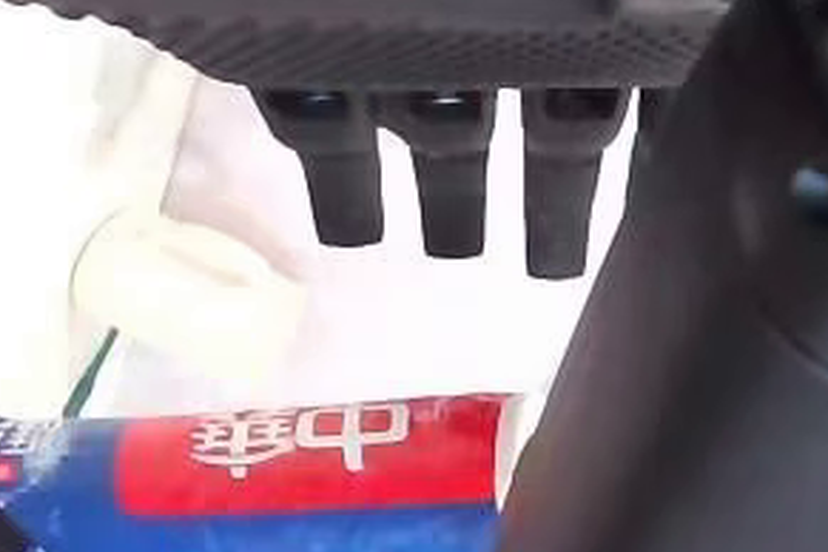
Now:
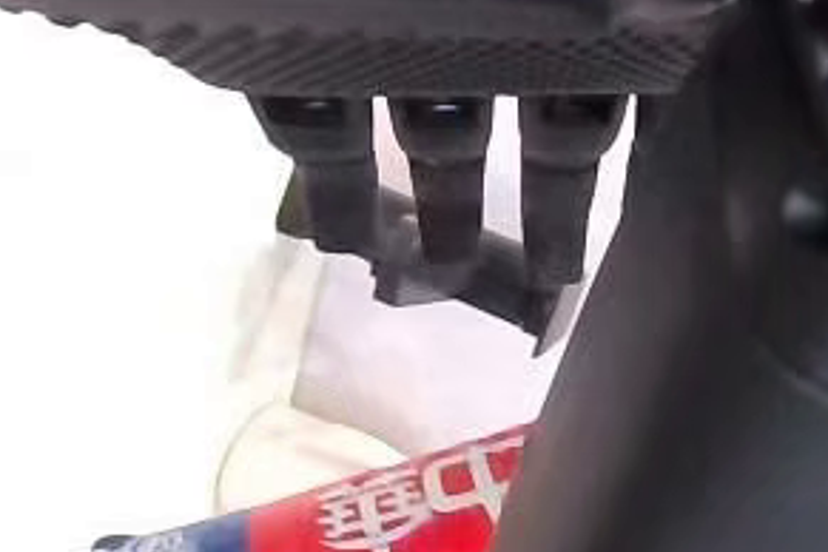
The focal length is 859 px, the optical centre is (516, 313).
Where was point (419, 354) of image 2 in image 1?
moved
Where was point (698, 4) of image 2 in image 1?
on the gripper
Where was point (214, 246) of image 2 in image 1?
moved
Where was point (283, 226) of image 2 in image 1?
moved
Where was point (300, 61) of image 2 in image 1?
on the gripper
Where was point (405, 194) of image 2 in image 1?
on the gripper
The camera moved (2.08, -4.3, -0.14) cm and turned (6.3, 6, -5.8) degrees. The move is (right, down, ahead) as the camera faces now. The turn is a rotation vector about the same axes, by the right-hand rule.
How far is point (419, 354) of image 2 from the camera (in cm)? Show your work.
Match in image 1: it moved, so can't triangulate
Estimated depth ≈ 6.6 cm
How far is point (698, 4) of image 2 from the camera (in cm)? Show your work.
Match in image 1: it moves with the camera, so can't triangulate
Estimated depth ≈ 5.8 cm
